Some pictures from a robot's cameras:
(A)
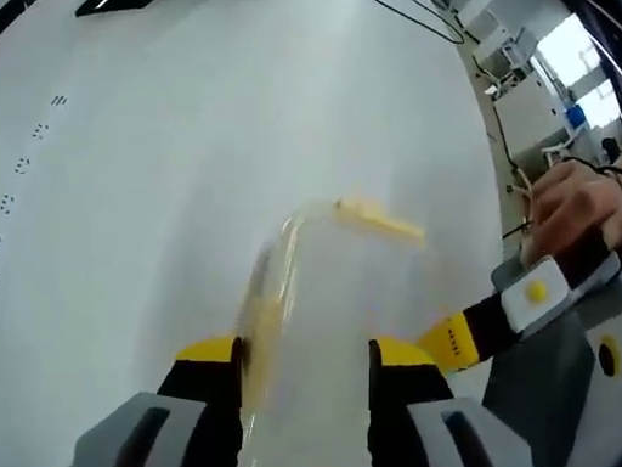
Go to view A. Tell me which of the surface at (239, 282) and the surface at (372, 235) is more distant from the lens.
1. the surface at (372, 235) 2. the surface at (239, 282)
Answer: 1.
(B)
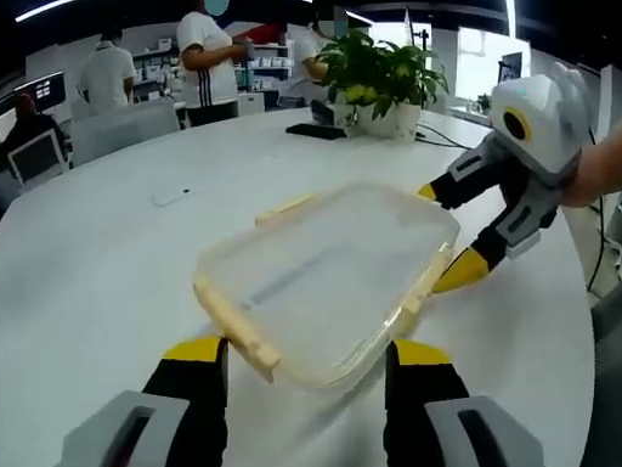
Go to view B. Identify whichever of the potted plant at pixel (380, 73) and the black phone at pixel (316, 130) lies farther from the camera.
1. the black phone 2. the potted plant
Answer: 1.
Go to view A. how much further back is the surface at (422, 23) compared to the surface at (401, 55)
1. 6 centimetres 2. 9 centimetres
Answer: 2.
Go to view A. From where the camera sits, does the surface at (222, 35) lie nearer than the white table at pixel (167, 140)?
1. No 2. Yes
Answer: 1.
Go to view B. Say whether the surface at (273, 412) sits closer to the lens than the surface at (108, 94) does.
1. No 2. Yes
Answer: 2.
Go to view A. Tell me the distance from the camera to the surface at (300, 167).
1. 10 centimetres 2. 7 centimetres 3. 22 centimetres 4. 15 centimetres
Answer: 3.
